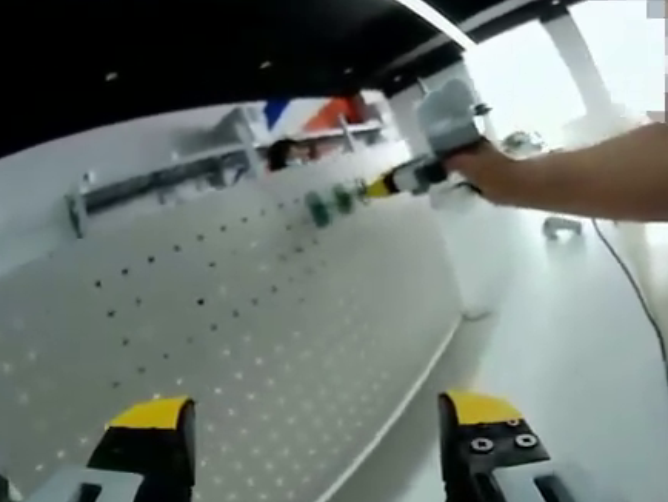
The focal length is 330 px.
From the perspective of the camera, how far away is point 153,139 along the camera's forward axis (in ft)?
8.348

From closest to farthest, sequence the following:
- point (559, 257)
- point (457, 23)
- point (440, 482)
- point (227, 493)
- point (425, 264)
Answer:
point (227, 493) → point (440, 482) → point (425, 264) → point (559, 257) → point (457, 23)

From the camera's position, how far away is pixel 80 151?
203.2cm

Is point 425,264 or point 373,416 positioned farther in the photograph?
point 425,264

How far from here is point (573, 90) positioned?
3691mm

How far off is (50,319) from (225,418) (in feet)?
0.574

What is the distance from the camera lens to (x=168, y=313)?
245 millimetres

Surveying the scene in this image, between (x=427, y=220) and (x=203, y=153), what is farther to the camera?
(x=203, y=153)

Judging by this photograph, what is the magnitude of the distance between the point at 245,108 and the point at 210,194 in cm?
291.6

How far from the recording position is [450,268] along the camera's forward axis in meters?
0.630

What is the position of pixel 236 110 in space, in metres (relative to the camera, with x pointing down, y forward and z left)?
(-1.325, 2.780, 0.904)

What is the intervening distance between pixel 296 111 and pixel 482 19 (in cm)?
335.9

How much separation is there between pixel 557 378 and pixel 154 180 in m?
2.668

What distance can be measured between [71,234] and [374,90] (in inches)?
186.12

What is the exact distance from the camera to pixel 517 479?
0.178 ft

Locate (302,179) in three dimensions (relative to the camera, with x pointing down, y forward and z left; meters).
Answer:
(-0.085, 0.383, 0.037)

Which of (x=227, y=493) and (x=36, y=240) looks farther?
(x=36, y=240)

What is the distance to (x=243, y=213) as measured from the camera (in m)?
0.317

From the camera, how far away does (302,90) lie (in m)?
3.951

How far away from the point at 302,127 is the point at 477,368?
3980 mm

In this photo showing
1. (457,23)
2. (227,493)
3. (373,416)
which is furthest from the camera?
(457,23)

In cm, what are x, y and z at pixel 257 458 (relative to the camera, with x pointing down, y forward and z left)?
(20.5, 27.1, 7.2)

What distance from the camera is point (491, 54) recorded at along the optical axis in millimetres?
4247
